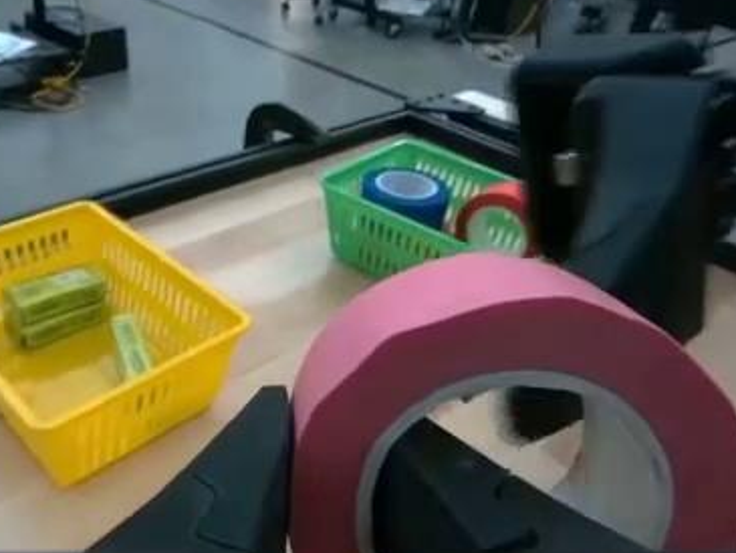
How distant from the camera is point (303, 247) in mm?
465

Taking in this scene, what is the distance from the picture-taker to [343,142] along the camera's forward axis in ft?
2.057

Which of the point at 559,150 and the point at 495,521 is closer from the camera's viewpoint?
the point at 495,521

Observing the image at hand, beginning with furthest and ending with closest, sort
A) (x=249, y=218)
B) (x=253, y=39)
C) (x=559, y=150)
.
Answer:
(x=253, y=39), (x=249, y=218), (x=559, y=150)

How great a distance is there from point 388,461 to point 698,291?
90 millimetres

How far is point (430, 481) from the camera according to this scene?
0.243ft

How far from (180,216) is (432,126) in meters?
0.302

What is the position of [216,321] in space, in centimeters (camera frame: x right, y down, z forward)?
(-7.5, 2.2, 31.6)

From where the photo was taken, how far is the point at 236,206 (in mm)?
505

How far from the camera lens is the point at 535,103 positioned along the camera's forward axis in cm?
17.5

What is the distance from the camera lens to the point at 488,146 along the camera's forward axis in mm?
643

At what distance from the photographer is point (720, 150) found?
14.9 centimetres

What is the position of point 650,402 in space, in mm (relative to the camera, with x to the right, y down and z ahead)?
(36, 17, 91)

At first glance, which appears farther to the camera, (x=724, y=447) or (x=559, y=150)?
(x=559, y=150)

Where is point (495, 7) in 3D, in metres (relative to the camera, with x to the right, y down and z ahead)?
(0.831, -1.822, 4.670)

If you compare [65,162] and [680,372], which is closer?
[680,372]

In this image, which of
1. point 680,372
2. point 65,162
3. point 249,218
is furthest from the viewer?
point 65,162

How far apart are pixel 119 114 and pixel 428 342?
10.918 feet

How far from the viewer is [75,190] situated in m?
2.403

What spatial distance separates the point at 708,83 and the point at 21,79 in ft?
12.059

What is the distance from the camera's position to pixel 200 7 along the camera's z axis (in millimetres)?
4811

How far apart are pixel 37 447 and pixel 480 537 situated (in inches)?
9.46
